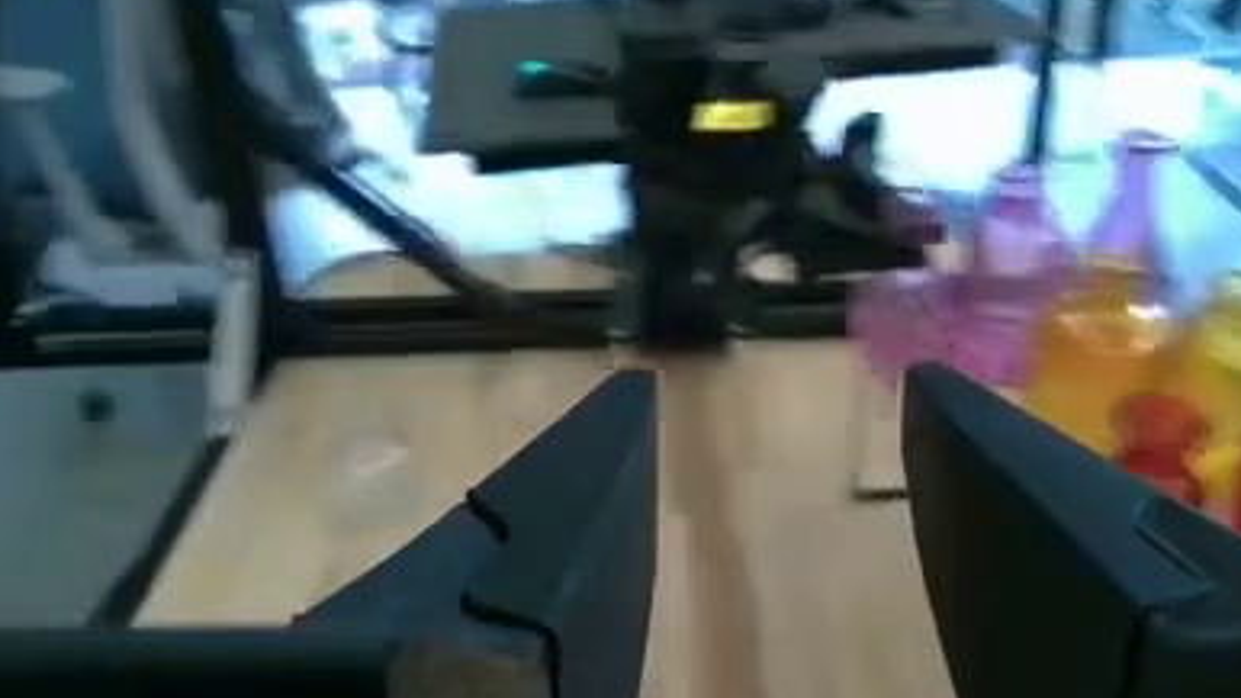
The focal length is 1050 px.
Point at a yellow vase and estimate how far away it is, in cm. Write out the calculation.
Location: (1104, 329)
Opposite edges: (1043, 316), (1152, 378)
Span in pixels = sqrt((1152 - 1043)^2 + (378 - 316)^2) = 125 px
Physical span ≈ 5.7 cm
Depth = focal length * physical span / span in pixels = 1050 * 5.7 / 125 = 47.9 cm
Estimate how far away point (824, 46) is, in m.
1.279
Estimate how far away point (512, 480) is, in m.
0.078
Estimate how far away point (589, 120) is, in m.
1.271
